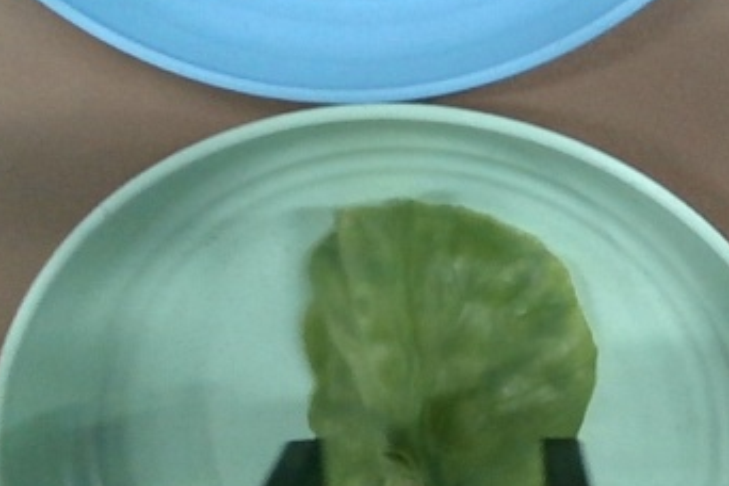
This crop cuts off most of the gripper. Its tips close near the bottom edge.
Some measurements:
Depth aside, aligning with the mint plate seen at (695, 367) needs a move of 2.4in right and 0.4in up.
Depth aside, aligning with the green lettuce leaf seen at (442, 344) needs a move of 0.0in right and 0.7in up.
Moving straight along its axis, the tool tip reaches the level of the mint plate seen at (695, 367) after 1.4in.
The remaining forward travel before the fingers are even with the green lettuce leaf seen at (442, 344) is 1.0in.
